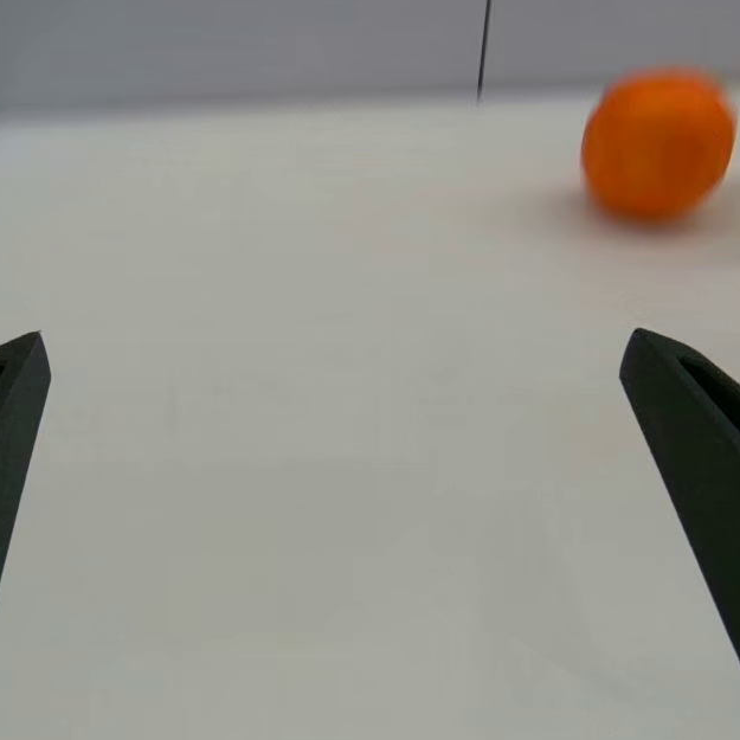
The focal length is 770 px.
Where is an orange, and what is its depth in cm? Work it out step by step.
Pixel: (658, 137)
Endpoints: (658, 70), (658, 220)
Size in pixels = 220 - 70 = 150 px
Actual size ≈ 7.7 cm
Depth = focal length * actual size / size in pixels = 770 * 7.7 / 150 = 39.5 cm
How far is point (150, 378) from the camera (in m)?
0.329
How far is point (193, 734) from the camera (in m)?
0.207
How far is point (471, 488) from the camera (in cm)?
27.2
